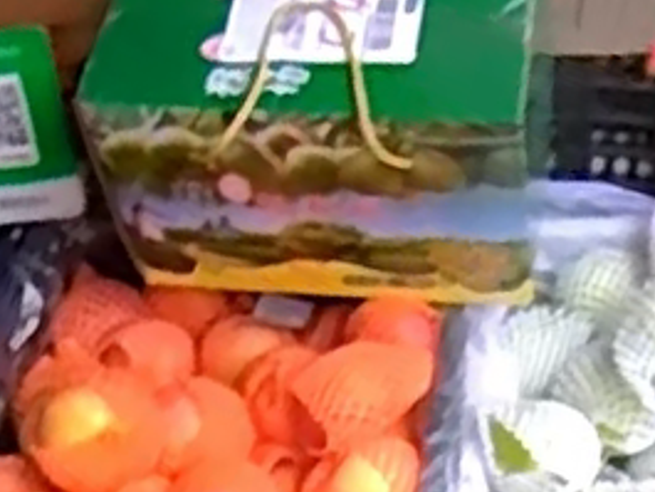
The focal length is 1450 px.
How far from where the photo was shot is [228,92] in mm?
929

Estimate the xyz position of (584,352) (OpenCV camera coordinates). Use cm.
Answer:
(18.7, 7.7, 105.5)

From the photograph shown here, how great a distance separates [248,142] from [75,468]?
0.247 meters

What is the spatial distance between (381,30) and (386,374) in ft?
0.785

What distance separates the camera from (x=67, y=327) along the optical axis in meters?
1.163

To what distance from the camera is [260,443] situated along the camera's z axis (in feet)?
3.484

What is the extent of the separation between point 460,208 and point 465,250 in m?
0.039

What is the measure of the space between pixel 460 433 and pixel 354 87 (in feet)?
0.862

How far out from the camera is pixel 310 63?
0.940 meters

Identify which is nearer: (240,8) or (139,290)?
(240,8)

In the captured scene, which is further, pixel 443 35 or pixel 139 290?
pixel 139 290

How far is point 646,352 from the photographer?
38.49 inches

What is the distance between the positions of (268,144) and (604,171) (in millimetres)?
354

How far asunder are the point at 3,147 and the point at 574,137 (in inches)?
17.58

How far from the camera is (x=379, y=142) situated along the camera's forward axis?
0.911 metres

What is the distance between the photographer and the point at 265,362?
3.487 ft

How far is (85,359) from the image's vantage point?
1.148 m

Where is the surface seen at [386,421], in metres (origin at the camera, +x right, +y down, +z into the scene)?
(0.041, 0.122, 1.002)

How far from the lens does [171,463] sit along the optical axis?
1005 mm

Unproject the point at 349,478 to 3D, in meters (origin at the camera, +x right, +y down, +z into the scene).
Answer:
(0.015, 0.157, 0.975)
